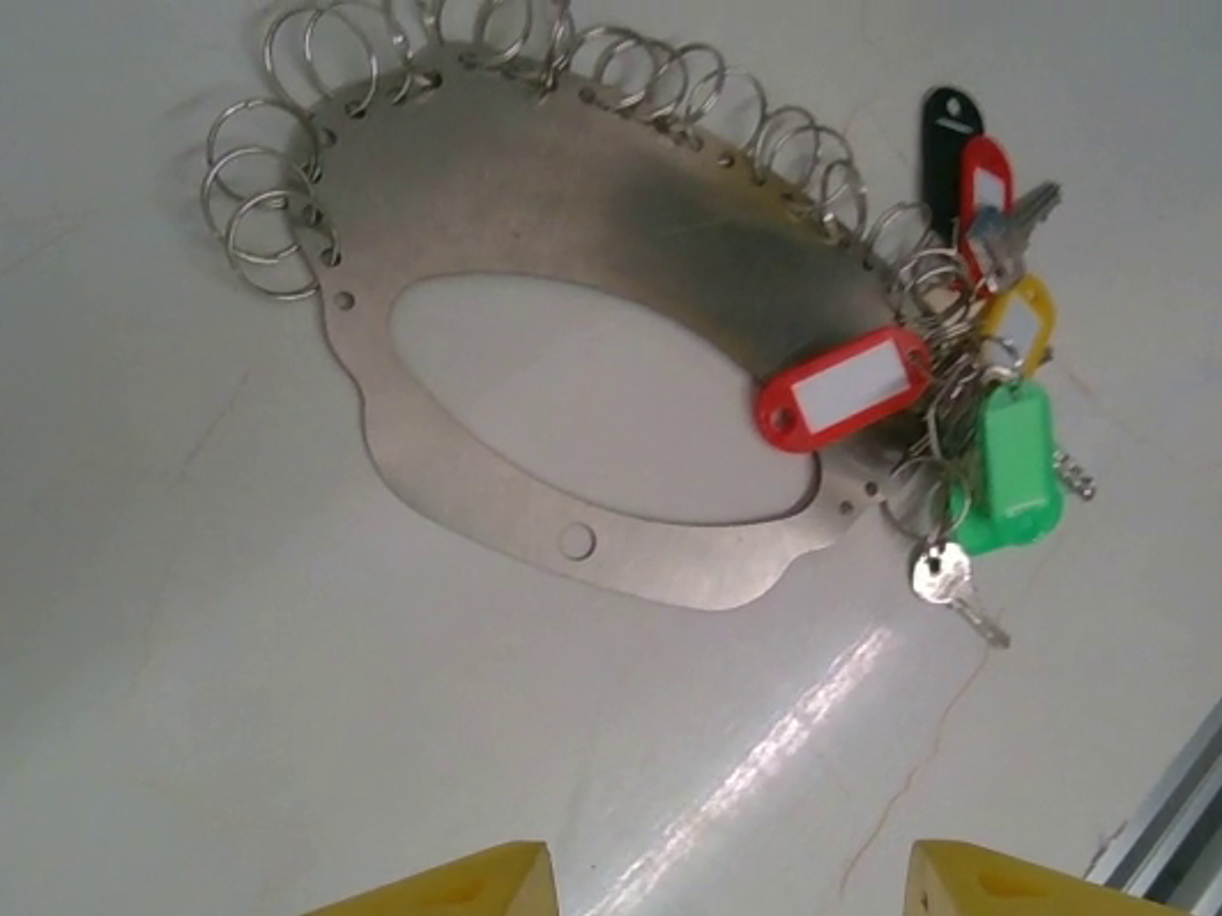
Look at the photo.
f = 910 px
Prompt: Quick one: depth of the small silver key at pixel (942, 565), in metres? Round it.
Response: 0.26

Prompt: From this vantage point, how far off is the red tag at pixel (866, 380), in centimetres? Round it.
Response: 24

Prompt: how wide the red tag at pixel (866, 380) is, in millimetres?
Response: 22

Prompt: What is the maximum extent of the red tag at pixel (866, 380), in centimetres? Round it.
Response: 5

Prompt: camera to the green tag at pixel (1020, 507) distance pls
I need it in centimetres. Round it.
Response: 26

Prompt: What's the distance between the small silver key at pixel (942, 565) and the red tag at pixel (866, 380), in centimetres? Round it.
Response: 6

